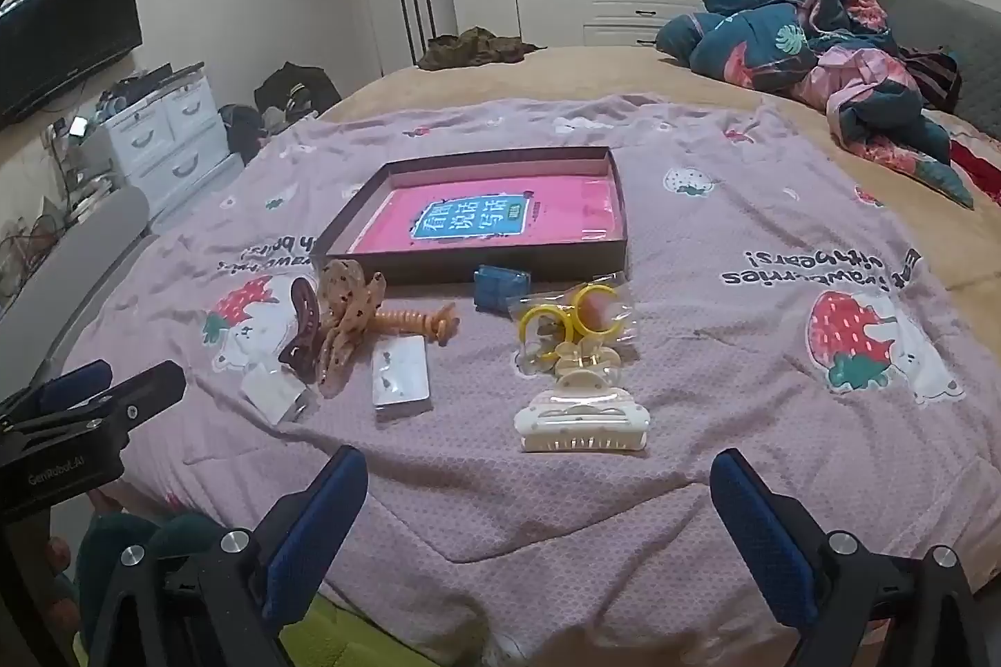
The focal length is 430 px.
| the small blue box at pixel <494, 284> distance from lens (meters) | 0.336 |
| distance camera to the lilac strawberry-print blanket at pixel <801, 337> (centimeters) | 28.4 |
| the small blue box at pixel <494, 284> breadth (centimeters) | 4.3 |
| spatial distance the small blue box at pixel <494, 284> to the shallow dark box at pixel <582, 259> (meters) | 0.077 |
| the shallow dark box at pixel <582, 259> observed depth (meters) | 0.350 |
